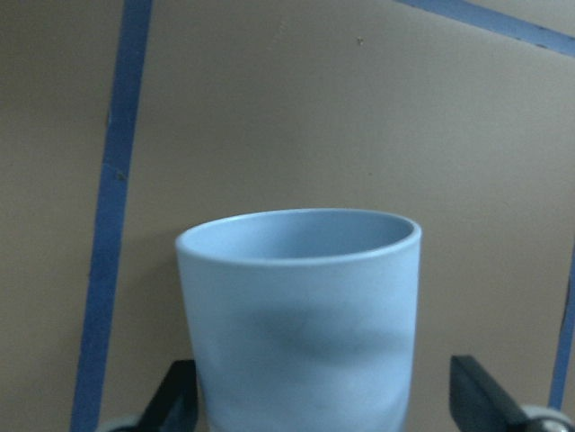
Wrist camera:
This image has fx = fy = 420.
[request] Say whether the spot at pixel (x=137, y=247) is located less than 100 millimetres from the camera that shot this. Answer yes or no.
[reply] no
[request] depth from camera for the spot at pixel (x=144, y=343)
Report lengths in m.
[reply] 0.166 metres, roughly.
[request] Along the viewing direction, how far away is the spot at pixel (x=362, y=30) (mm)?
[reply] I'd estimate 185 millimetres.
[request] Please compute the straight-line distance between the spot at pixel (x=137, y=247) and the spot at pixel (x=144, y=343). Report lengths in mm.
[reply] That's roughly 38 millimetres.
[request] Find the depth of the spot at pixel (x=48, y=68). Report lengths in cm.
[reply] Close to 15.0 centimetres.
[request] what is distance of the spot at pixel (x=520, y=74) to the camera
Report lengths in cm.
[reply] Roughly 21.2 centimetres.
